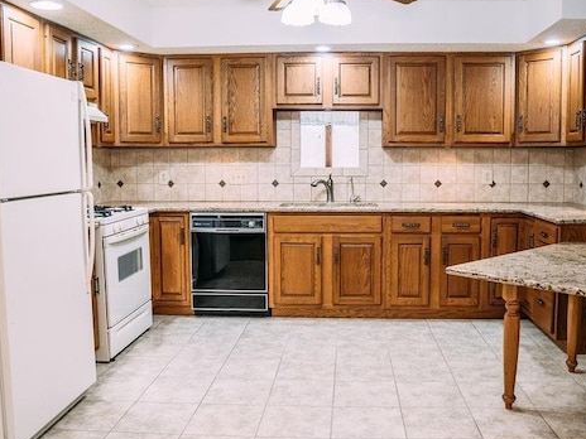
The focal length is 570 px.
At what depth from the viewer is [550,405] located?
2.86 meters

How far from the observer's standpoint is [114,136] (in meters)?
4.66

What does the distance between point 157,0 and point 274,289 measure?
2401mm

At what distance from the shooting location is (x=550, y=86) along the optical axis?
14.1 feet

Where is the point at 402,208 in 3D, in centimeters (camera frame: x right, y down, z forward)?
(85, -8, 439)

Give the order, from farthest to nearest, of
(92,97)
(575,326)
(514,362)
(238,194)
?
(238,194) > (92,97) > (575,326) > (514,362)

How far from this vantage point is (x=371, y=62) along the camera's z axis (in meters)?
4.59

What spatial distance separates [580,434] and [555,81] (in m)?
2.77

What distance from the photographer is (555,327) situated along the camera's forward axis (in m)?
3.68

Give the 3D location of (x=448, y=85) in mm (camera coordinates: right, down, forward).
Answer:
(1275, -1099, 4557)

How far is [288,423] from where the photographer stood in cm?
276

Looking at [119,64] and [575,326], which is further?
[119,64]

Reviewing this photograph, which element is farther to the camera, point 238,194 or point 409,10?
point 238,194

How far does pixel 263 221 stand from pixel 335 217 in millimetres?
572

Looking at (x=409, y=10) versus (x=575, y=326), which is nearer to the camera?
(x=575, y=326)

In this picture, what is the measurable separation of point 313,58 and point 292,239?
1.49 metres

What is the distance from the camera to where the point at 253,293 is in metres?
4.60

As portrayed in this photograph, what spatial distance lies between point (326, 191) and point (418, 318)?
1354 mm

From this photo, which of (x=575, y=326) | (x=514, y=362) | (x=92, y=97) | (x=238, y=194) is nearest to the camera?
(x=514, y=362)

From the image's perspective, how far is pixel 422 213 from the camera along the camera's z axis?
438 cm

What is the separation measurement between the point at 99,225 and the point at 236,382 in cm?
129

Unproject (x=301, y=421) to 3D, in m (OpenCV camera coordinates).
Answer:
(0.04, 0.98, 2.77)

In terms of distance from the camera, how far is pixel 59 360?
278 centimetres
